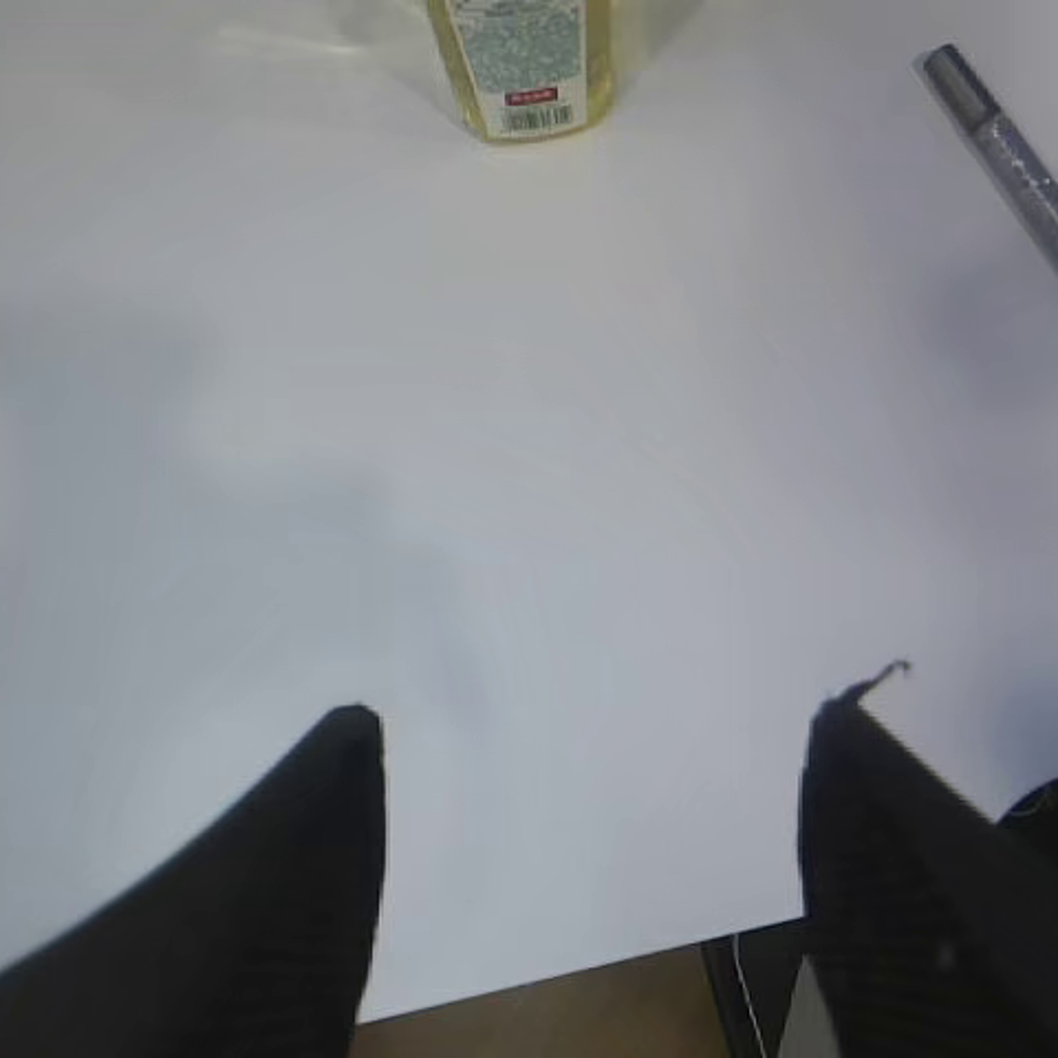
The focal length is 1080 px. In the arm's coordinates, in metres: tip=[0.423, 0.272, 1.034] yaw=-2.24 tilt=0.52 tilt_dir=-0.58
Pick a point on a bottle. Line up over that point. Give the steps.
Bottle: pixel (521, 54)
Spot straight below the gripper: (621, 698)
Gap right in the picture ≈ -0.032 m
Gap up in the picture ≈ 0.204 m
Picture right, in the arm's axes = (cos(yaw), sin(yaw)) = (cos(-2.24), sin(-2.24)) = (-0.620, -0.784)
Picture up, in the arm's axes = (-sin(yaw), cos(yaw)) = (0.784, -0.620)
Move = gap right · picture right + gap up · picture up = -0.032 · (-0.620, -0.784) + 0.204 · (0.784, -0.620) = (0.180, -0.101) m
Goal = tip + move = (0.423, 0.272) + (0.180, -0.101) = (0.603, 0.171) m
Length of the move = √(0.180² + (-0.101)²) = 0.206 m
Lined up before moving (within 0.02 m)? 0.206 ≥ 0.02, so no
